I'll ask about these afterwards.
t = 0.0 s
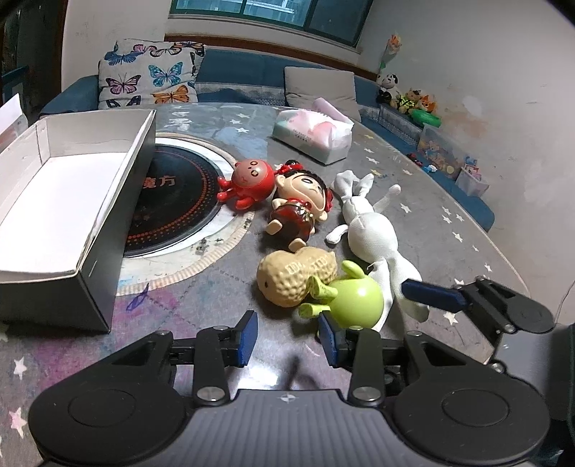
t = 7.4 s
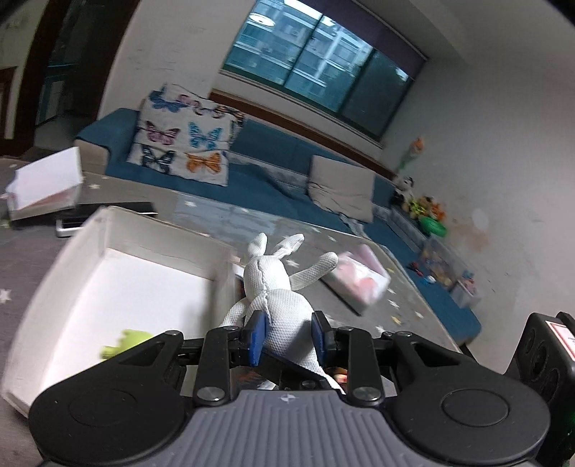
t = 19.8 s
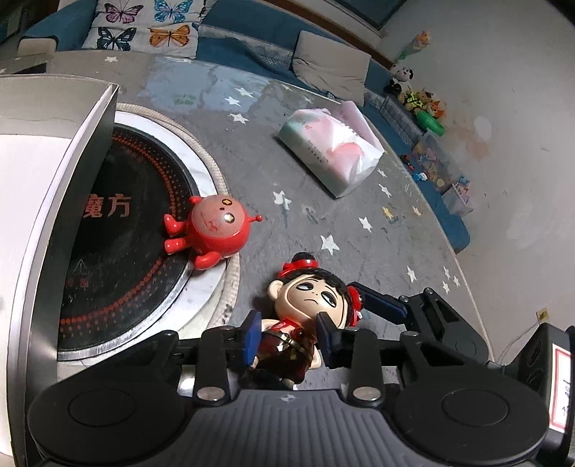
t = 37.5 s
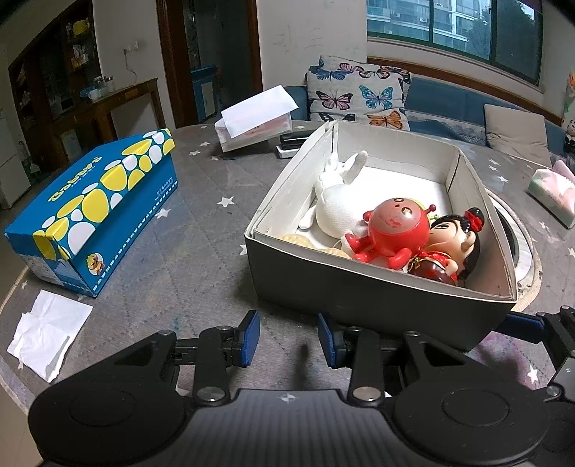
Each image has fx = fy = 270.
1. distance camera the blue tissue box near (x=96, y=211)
About 0.214 m.
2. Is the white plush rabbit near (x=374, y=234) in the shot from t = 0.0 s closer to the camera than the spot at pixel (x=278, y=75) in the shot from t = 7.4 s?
Yes.
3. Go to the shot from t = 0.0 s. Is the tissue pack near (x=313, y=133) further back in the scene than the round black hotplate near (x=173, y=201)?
Yes.
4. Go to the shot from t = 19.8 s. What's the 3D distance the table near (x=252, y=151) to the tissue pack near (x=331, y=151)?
About 0.097 m.
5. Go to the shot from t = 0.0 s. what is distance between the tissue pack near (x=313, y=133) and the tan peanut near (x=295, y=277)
About 0.308 m.
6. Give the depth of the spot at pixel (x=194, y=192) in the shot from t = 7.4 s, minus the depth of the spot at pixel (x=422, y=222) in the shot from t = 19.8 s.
0.869 m.
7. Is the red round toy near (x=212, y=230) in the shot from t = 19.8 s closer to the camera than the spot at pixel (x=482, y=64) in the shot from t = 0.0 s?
Yes.
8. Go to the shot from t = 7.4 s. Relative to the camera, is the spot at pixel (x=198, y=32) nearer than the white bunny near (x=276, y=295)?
No.
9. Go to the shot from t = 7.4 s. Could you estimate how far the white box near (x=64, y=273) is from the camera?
About 0.206 m.
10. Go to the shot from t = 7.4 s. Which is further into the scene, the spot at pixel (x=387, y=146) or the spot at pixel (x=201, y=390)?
The spot at pixel (x=387, y=146).
